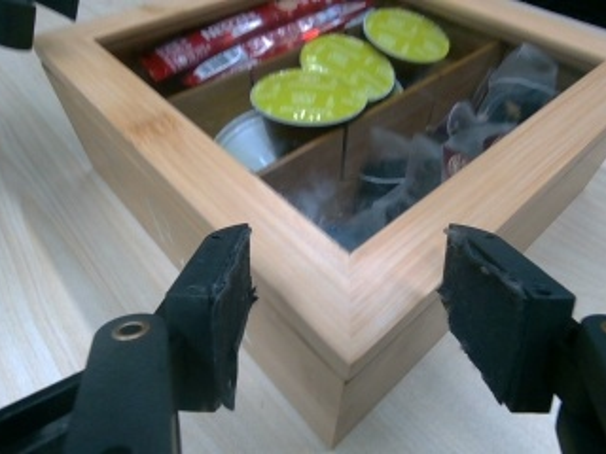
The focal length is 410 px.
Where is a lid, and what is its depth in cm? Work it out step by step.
Location: (406, 34)
Edges: (364, 21), (447, 49)
Size in the image = sqrt((447 - 364)^2 + (49 - 21)^2) = 88 px
True size ≈ 5.1 cm
Distance = focal length * true size / size in the image = 410 * 5.1 / 88 = 23.8 cm
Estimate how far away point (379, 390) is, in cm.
15.6
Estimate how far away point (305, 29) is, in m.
0.258
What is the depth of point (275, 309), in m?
0.122
